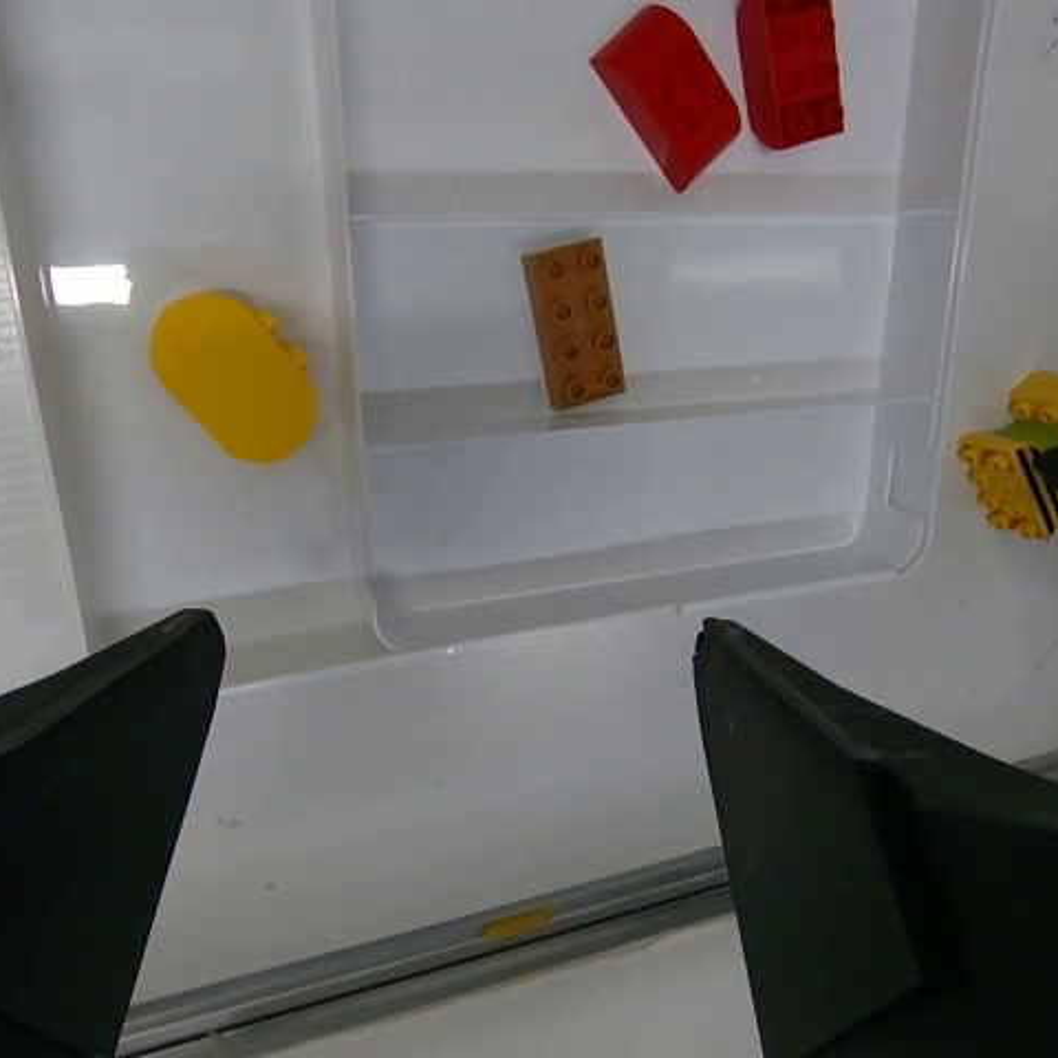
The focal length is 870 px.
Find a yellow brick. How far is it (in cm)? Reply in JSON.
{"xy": [234, 375], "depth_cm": 29.2}
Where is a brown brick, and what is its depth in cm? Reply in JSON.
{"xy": [571, 325], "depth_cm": 34.7}
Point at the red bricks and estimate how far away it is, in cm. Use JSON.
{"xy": [664, 93], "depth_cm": 32.6}
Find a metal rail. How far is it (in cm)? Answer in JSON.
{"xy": [527, 922], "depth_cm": 44.7}
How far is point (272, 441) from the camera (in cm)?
30.2
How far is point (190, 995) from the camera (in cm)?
39.3
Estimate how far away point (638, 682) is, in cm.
42.4
